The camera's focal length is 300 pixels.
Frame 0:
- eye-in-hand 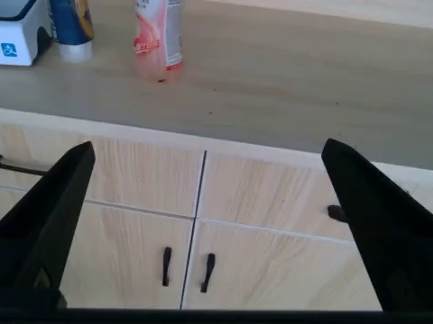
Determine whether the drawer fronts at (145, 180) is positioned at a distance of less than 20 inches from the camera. Yep.
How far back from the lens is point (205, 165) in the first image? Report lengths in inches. 14.1
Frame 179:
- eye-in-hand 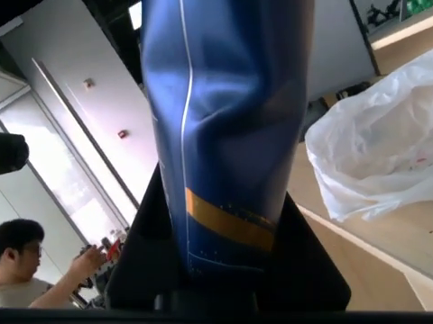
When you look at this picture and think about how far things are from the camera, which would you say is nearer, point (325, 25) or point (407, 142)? point (407, 142)
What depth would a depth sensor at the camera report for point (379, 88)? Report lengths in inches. 22.0
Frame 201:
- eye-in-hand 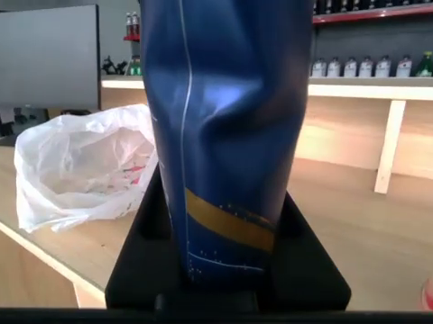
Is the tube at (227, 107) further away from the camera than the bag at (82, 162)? Nope.
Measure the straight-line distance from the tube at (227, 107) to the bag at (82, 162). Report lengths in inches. 24.1
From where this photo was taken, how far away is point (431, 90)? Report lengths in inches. 17.1
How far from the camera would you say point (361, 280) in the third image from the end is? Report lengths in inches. 23.8
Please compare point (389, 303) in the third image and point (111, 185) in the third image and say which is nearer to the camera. point (389, 303) in the third image
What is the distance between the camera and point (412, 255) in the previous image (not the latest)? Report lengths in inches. 14.4
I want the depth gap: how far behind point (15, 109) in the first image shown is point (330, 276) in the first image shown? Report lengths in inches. 11.2
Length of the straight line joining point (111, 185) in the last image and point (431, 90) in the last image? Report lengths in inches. 21.6
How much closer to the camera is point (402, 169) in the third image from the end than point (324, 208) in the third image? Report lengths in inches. 4.6
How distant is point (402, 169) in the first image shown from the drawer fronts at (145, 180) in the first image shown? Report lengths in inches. 12.2
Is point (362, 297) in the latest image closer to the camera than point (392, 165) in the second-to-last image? Yep.
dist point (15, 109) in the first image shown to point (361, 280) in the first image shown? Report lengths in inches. 25.9
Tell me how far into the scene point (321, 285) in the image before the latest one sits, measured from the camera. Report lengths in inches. 2.8
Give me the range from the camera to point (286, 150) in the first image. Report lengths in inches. 13.4
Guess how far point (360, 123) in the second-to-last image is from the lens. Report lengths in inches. 22.7
